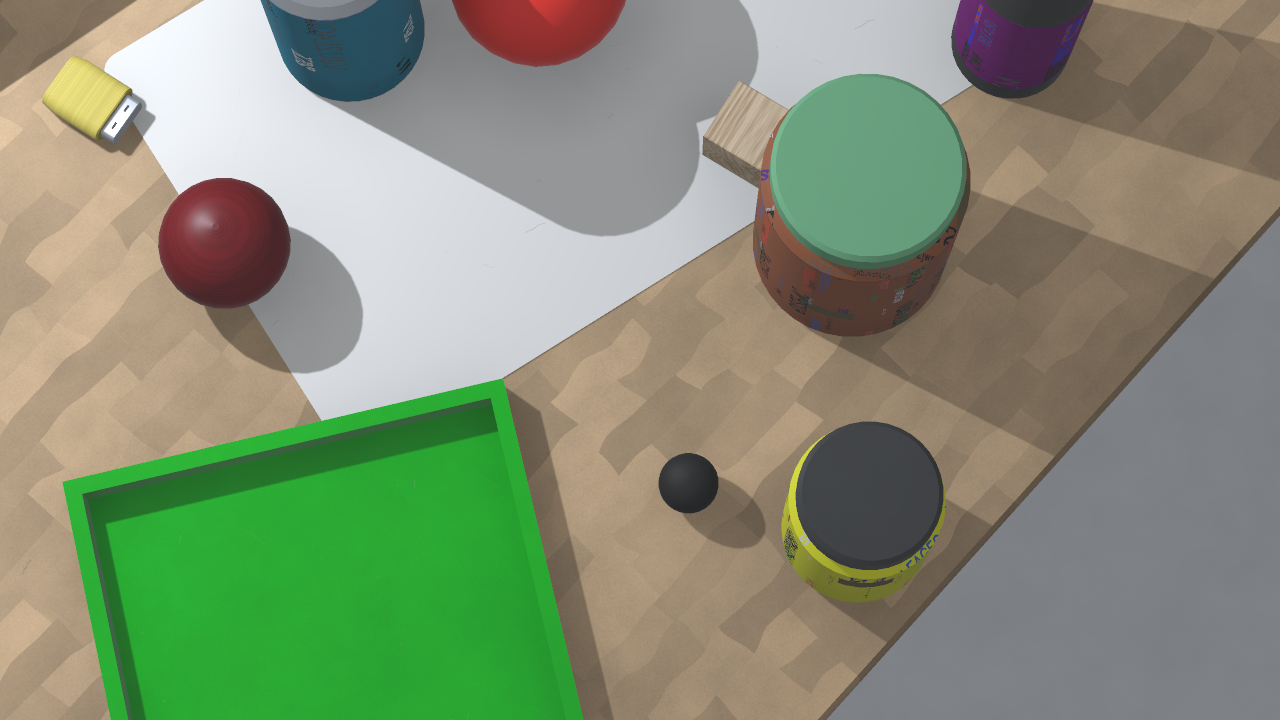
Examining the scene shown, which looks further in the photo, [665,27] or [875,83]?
[665,27]

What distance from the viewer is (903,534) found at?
49.46 inches

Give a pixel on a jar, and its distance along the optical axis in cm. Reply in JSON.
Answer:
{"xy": [859, 204], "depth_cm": 125.2}

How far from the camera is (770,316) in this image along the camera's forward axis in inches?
54.09

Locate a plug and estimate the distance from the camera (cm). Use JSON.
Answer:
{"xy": [92, 100], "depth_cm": 138.2}

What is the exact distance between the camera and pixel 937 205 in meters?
1.252

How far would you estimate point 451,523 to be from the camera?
135.2 cm

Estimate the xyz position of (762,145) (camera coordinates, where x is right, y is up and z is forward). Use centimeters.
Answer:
(5.3, 9.3, 135.9)

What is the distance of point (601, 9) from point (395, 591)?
26.6 centimetres

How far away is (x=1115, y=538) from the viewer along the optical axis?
2.290 meters

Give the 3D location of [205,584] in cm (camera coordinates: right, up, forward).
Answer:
(-18.7, -9.7, 134.6)

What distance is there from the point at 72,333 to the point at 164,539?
102 millimetres

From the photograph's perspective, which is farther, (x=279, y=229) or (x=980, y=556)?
(x=980, y=556)

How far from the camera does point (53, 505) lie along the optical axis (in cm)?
135.7

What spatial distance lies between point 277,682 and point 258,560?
5.4cm

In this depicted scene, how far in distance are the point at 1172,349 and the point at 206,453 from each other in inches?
44.76

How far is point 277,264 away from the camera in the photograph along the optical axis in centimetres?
134.0

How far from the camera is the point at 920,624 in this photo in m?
2.277

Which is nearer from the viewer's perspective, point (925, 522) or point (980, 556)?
point (925, 522)
